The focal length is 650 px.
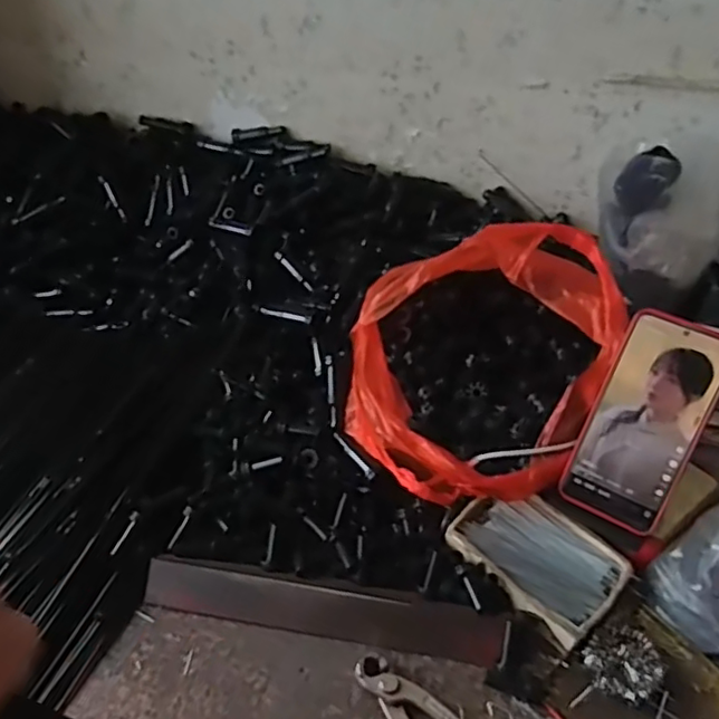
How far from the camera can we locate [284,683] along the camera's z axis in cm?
48.0

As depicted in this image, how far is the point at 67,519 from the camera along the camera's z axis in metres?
0.528

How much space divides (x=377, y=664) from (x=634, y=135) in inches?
24.39

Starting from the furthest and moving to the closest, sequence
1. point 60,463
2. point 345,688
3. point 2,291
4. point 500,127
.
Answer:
point 500,127
point 2,291
point 60,463
point 345,688

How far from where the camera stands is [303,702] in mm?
471

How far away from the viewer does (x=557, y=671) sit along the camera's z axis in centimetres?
48.4

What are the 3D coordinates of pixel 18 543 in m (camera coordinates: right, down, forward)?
(-0.265, 0.143, 0.508)

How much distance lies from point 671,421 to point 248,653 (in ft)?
1.204

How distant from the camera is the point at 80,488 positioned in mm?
547

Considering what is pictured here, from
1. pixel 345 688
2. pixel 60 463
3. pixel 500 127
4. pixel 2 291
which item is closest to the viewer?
pixel 345 688

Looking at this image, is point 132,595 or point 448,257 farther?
point 448,257

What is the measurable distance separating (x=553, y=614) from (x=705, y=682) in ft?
0.400

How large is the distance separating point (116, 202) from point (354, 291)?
345 millimetres

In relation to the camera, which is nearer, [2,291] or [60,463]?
[60,463]

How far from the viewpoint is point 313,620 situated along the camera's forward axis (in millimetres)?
510

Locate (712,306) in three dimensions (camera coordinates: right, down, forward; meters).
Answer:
(0.392, -0.059, 0.726)

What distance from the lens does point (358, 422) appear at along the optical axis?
597 millimetres

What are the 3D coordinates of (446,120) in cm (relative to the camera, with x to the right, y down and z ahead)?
(10.3, -28.6, 78.1)

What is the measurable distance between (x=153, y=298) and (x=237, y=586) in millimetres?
352

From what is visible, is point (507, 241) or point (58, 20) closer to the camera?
point (507, 241)

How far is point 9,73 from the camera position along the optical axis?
0.863 metres

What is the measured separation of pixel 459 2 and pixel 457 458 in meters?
0.484

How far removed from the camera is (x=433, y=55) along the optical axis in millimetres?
733
